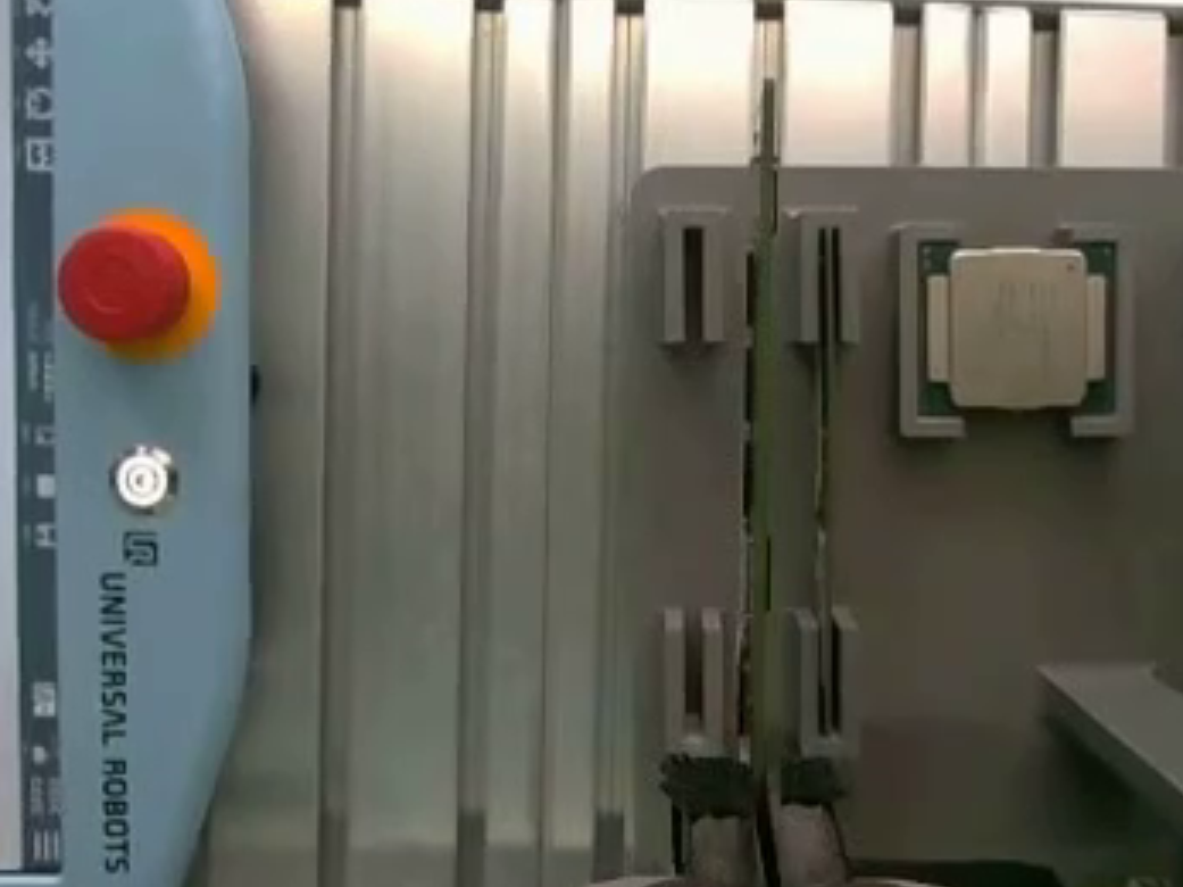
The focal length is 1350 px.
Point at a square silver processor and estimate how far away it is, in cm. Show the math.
Position in the image: (1021, 305)
Endpoints: (1019, 250), (1019, 407)
Apparent size = 407 − 250 = 157 px
Actual size ≈ 4.3 cm
Distance = focal length × actual size ÷ apparent size = 1350 × 4.3 ÷ 157 = 37.0 cm
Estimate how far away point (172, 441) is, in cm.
34.3
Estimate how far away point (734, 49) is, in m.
0.383
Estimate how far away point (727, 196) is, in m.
0.377
